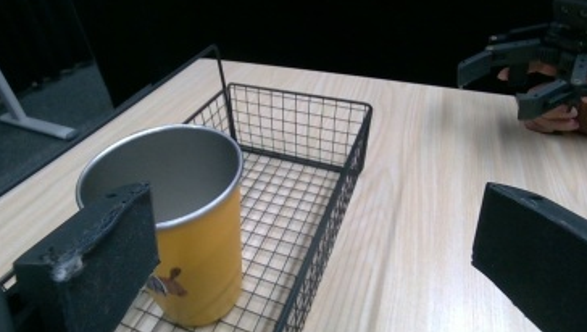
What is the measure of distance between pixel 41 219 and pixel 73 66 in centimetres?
241.2

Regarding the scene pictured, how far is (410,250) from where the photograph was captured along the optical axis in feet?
0.915

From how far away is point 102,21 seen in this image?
1.301m

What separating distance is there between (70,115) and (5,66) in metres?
0.534

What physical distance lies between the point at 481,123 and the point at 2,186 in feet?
5.466

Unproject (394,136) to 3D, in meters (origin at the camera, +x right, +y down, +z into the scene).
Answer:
(0.116, -0.034, 0.408)

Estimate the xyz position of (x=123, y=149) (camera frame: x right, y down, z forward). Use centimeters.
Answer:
(-10.0, -1.0, 20.2)

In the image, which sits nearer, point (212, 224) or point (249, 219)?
point (212, 224)

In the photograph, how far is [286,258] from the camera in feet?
0.898

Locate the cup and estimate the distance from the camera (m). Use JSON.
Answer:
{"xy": [184, 221], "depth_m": 0.152}

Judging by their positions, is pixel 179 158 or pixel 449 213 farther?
pixel 449 213

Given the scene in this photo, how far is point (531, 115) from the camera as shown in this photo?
1.007 feet

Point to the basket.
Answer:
[321,221]

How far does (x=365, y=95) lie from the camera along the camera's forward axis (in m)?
0.488

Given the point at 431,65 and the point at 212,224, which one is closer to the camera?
the point at 212,224

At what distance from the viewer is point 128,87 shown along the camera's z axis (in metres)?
1.523

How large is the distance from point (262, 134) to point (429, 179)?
0.193 meters

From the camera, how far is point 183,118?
453 mm

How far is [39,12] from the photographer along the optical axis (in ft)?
6.528
